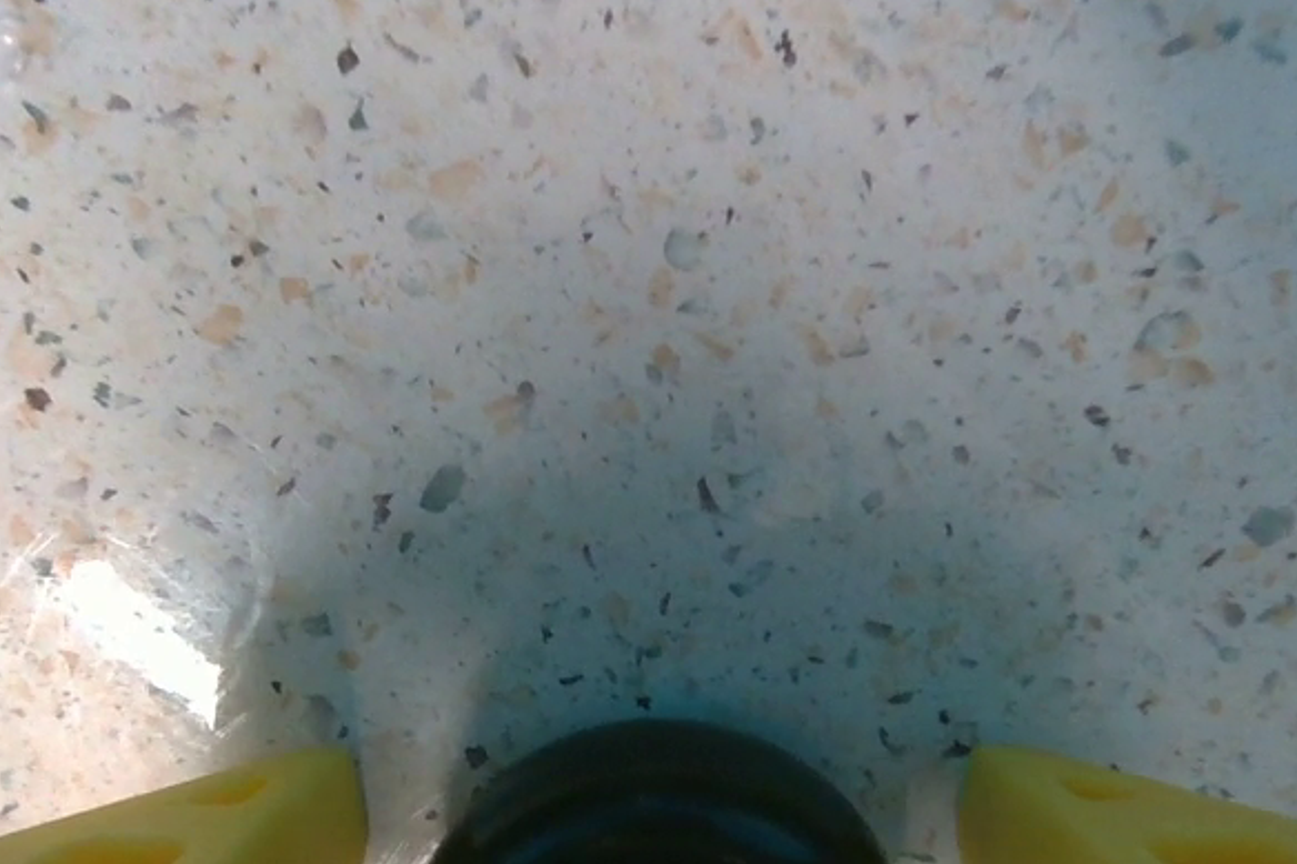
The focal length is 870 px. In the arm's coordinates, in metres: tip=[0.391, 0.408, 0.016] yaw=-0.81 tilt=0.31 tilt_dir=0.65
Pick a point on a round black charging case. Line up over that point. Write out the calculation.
Round black charging case: at (662, 860)
Going straight down, the gripper lands at: (655, 787)
Gap right in the image ≈ 0.000 m
Gap up in the image ≈ 0.003 m
Image right, in the arm's axes = (cos(yaw), sin(yaw)) = (cos(-0.81), sin(-0.81)) = (0.689, -0.724)
Image up, in the arm's axes = (-sin(yaw), cos(yaw)) = (0.724, 0.689)
Move = gap right * image right + gap up * image up = 0.000 * (0.689, -0.724) + 0.003 * (0.724, 0.689) = (0.002, 0.002) m
Goal = tip + move = (0.391, 0.408) + (0.002, 0.002) = (0.393, 0.410) m
Distance to move = sqrt(0.002^2 + 0.002^2) = 0.003 m
Lined up before moving (within 0.02 m)? 0.003 < 0.02, so yes
